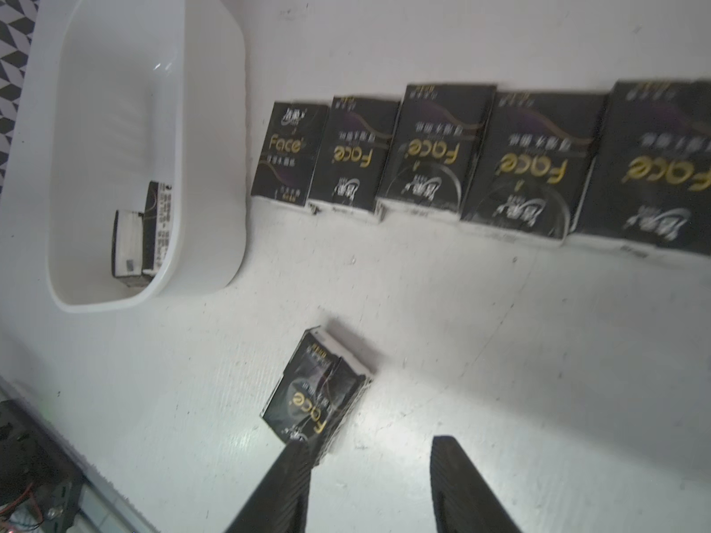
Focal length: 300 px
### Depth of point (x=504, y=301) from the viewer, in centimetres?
15.5

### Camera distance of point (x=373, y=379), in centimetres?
17.7

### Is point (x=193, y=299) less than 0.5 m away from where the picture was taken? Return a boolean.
True

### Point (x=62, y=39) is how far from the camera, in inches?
9.8

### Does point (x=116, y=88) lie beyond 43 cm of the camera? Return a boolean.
False

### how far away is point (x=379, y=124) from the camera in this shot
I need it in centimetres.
16.6

